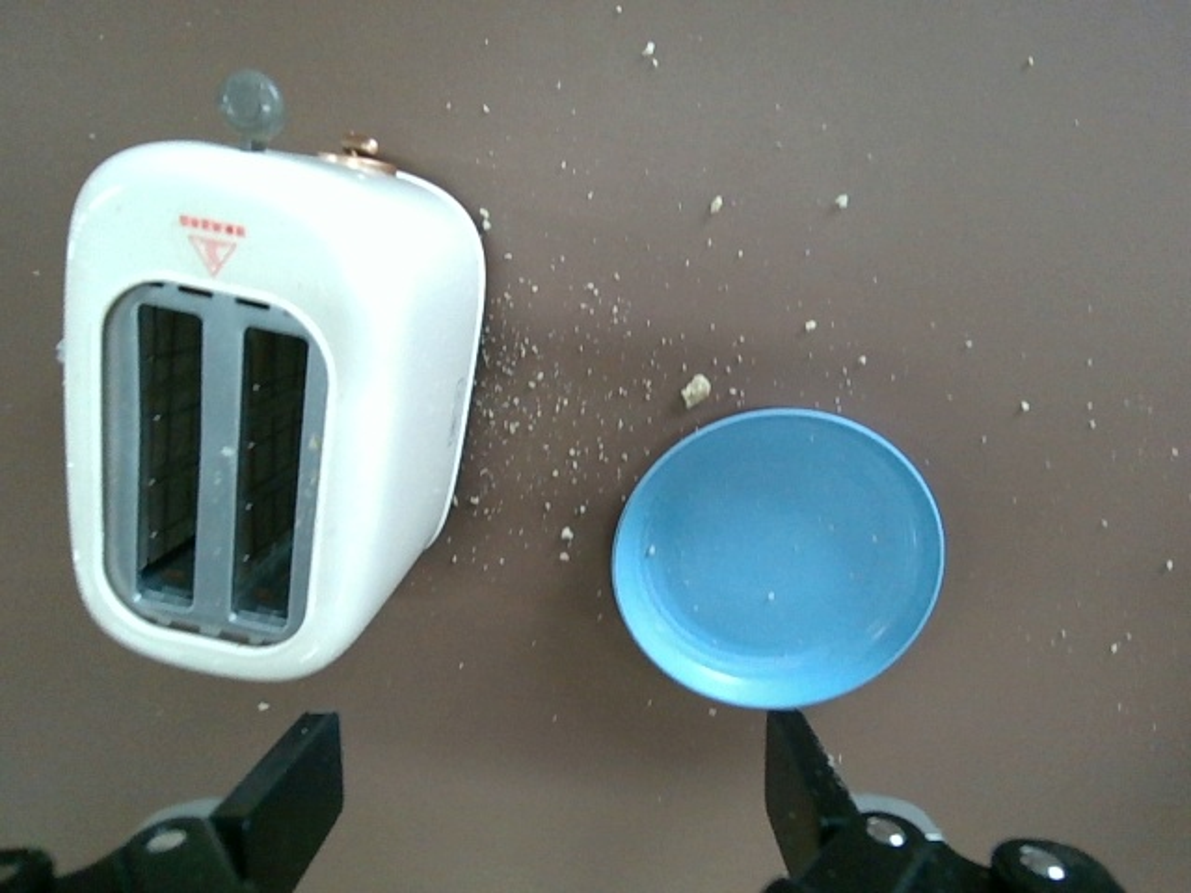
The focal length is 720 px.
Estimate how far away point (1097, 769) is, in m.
0.491
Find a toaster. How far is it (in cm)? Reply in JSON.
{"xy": [270, 339], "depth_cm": 27.8}
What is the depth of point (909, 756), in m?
0.497
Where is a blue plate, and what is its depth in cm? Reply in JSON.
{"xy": [778, 547], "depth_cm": 44.9}
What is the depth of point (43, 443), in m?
0.462
